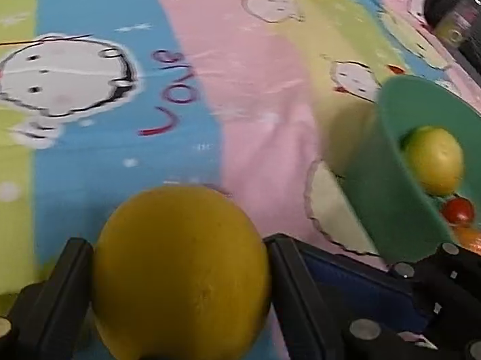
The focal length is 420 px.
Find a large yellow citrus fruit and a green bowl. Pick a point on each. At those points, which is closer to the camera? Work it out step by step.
Large yellow citrus fruit: at (179, 289), depth ~ 9.3 cm
Green bowl: at (401, 219), depth ~ 21.6 cm
Depths: 9.3 < 21.6
Answer: large yellow citrus fruit
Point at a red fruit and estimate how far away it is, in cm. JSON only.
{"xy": [458, 209], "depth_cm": 29.9}
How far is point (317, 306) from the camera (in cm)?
8.5
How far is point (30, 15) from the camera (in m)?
0.338
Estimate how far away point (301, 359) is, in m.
0.079
